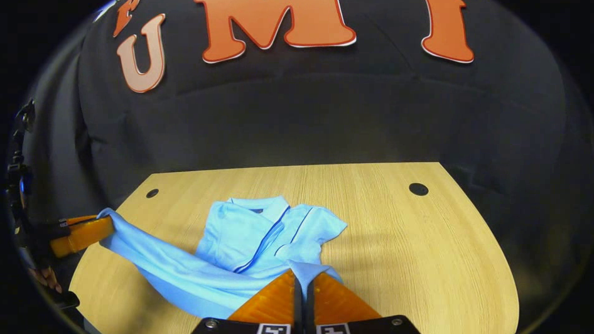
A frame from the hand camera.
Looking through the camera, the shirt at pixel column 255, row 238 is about 35 centimeters away.
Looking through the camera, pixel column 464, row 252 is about 24 centimeters away.
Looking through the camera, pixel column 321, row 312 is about 8 centimeters away.
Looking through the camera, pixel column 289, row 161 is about 58 centimeters away.
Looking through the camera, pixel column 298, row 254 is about 31 centimeters away.
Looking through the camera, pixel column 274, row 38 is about 34 centimeters away.
